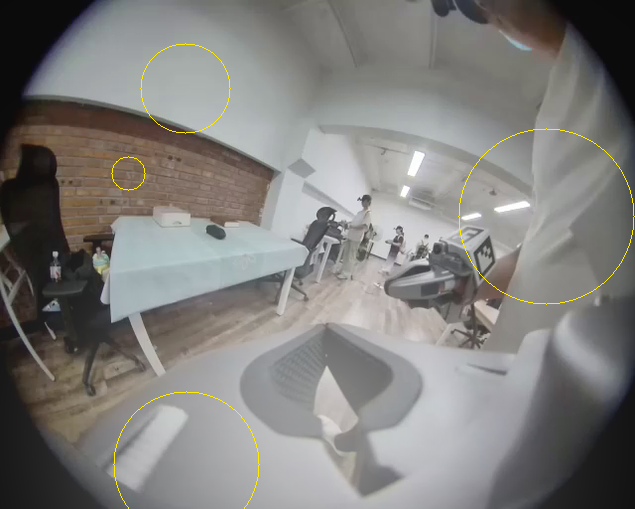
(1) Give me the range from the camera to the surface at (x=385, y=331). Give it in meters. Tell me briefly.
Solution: 1.63 m, roughly.
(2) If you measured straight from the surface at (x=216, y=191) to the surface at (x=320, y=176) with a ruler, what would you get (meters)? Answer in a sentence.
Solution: I get 1.68 m.
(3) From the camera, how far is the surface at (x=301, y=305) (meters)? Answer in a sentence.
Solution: It's about 1.70 m away.
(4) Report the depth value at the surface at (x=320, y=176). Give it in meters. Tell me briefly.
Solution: Around 2.36 m.
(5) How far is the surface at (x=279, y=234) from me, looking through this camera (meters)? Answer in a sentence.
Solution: The depth is 1.94 m.
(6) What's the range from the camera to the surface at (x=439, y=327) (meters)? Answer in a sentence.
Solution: The surface at (x=439, y=327) sits about 2.00 m away.
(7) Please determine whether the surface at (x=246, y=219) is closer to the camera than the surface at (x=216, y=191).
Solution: no
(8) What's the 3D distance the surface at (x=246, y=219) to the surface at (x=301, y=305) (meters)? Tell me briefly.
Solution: Roughly 1.20 m in a straight line.
